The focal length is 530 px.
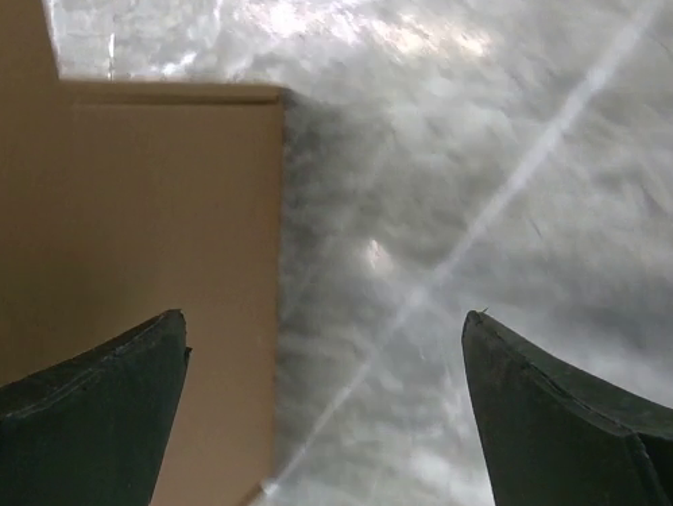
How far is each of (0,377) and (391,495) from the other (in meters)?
0.17

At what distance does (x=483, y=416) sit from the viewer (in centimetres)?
13.1

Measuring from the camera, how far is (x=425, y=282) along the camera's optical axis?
0.642 ft

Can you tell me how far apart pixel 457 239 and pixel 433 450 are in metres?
0.09

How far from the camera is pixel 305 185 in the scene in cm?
20.6

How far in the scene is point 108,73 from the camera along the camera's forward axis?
233mm

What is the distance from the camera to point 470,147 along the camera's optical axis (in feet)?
0.58

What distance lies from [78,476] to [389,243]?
132 mm

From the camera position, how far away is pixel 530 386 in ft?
0.32

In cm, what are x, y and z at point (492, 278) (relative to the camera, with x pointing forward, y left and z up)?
(18.5, -5.5, -0.9)

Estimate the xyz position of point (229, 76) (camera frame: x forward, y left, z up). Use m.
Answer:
(0.208, 0.042, 0.069)

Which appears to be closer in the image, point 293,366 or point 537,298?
point 537,298

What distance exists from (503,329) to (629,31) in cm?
9.6

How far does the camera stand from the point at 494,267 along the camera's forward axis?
18.4cm

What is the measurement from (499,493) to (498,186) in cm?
9.8

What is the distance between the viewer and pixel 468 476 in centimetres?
20.9

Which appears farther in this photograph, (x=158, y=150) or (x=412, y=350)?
(x=412, y=350)

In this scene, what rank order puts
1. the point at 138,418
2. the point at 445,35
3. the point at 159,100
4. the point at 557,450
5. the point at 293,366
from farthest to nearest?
1. the point at 293,366
2. the point at 445,35
3. the point at 159,100
4. the point at 138,418
5. the point at 557,450

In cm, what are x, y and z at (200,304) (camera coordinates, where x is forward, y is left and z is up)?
(18.0, 4.6, -1.7)

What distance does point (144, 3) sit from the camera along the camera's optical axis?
21.6 cm

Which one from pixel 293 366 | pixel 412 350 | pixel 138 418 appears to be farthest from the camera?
pixel 293 366

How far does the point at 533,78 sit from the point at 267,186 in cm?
10.0

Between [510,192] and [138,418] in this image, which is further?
[510,192]
